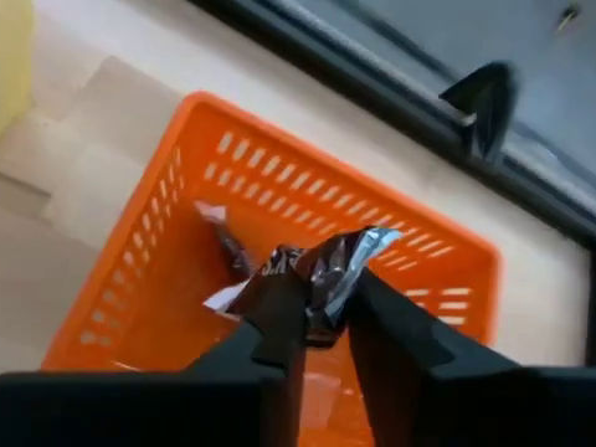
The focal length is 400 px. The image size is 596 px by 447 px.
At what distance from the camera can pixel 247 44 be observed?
9.01 inches

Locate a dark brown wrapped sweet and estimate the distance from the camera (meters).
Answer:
(318, 272), 0.101 meters

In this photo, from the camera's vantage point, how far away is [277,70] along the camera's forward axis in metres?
0.233

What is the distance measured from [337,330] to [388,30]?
160.8cm

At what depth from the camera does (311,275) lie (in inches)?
4.04

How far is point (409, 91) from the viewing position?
245mm

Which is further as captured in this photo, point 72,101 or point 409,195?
point 409,195

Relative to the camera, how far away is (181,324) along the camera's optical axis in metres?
0.176

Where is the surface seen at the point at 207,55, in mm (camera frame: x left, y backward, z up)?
(49, -218, 91)

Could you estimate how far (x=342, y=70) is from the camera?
8.93 inches

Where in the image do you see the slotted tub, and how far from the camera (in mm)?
(190,263), 183 mm

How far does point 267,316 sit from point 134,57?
178mm

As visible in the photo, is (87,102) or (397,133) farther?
(397,133)

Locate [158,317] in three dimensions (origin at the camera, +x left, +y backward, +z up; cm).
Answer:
(6.0, -17.4, -4.0)

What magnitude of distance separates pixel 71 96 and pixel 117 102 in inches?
0.77

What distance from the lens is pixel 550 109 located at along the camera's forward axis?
1735 millimetres

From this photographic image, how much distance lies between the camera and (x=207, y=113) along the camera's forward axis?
14.9 cm

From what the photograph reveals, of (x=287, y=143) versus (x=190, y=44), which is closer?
(x=287, y=143)

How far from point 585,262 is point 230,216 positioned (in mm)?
256
